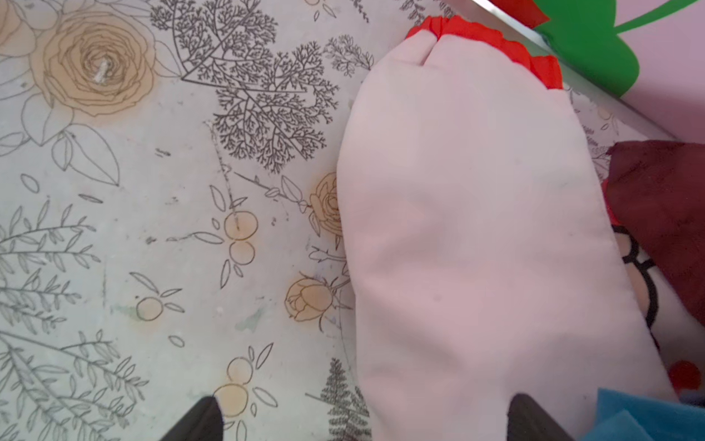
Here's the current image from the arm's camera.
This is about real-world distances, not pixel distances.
### How long would a straight line from the spot at pixel (645, 210) to the spot at pixel (445, 48) be?
About 4.4 in apart.

### Please tell me the depth of the spot at pixel (373, 54) as seen from the camera.
Roughly 6.9 in from the viewpoint.

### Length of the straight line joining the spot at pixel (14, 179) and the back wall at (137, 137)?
I can't tell, because I don't see any back wall.

